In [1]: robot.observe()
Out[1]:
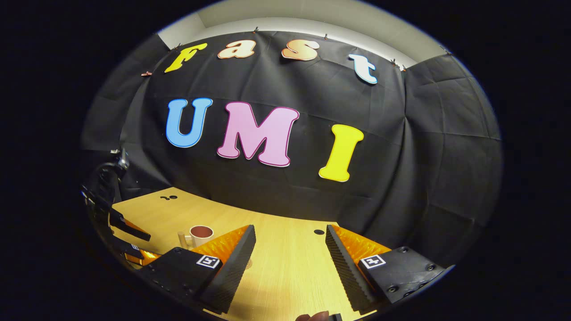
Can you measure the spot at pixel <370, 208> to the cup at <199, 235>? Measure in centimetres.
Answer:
86.9 cm.
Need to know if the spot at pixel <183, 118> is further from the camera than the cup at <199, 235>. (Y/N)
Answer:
Y.
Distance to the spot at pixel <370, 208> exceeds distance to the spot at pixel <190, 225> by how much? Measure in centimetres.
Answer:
26.6 cm.
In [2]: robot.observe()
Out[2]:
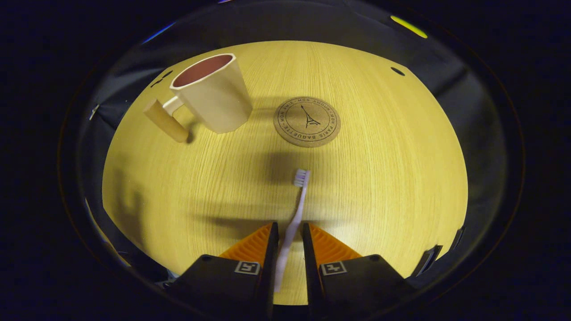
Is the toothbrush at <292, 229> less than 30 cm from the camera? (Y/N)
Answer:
Y.
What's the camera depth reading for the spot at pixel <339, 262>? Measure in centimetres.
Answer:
6.7 cm.
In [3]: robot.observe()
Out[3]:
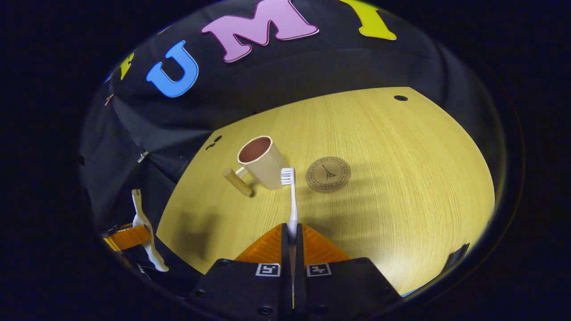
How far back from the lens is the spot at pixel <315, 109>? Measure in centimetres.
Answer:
50.4 cm.
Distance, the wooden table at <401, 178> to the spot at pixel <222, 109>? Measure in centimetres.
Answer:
75.2 cm.
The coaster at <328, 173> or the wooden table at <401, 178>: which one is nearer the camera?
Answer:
The wooden table.
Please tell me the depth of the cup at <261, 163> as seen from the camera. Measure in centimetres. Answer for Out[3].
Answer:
26.1 cm.
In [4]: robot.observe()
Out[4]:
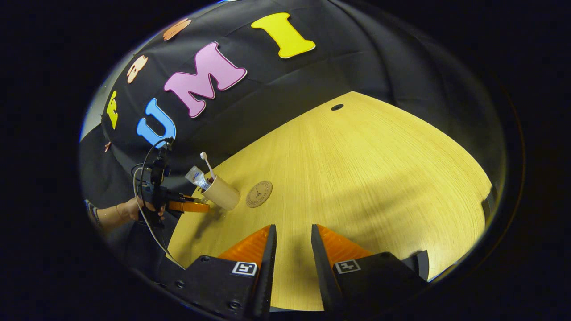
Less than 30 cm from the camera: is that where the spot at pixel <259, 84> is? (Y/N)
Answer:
N.
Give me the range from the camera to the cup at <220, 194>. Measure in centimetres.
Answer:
36.8 cm.
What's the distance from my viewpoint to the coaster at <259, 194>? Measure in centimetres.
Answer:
36.0 cm.
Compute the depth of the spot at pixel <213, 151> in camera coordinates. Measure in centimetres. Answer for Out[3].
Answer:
62.3 cm.
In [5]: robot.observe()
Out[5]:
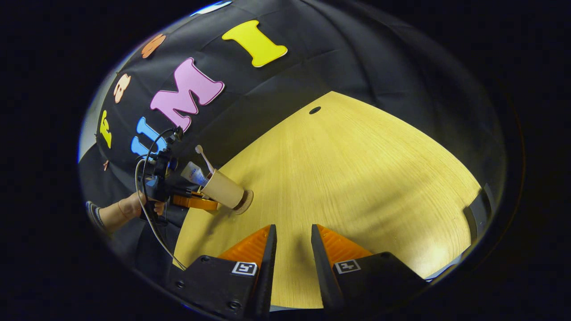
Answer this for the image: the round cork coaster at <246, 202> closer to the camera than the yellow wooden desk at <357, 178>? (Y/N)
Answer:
N.
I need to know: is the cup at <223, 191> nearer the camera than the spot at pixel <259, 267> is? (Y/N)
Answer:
N.
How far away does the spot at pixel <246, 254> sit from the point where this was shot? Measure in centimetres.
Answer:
8.7 cm.
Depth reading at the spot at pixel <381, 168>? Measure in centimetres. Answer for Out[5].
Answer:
18.2 cm.
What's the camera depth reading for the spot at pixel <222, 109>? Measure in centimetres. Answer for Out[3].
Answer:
61.4 cm.
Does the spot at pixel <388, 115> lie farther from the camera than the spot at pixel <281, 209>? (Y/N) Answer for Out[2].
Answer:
Y.
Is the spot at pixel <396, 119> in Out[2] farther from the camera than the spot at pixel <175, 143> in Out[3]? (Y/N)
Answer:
N.
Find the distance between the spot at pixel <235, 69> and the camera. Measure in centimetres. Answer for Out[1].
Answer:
57.2 cm.
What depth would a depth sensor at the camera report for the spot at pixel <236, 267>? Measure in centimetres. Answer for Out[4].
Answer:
6.3 cm.
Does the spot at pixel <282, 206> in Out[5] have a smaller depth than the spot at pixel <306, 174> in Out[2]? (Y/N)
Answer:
N.
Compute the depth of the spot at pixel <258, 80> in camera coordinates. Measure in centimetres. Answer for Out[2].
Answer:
24.5 cm.
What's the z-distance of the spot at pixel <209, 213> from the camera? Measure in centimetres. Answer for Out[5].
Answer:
50.8 cm.
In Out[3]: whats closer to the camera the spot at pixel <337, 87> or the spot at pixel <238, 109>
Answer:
The spot at pixel <337, 87>.
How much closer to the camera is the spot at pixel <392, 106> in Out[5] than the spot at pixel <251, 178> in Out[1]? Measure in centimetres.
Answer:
26.4 cm.
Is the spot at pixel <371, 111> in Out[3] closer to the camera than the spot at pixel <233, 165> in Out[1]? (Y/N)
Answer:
Y.
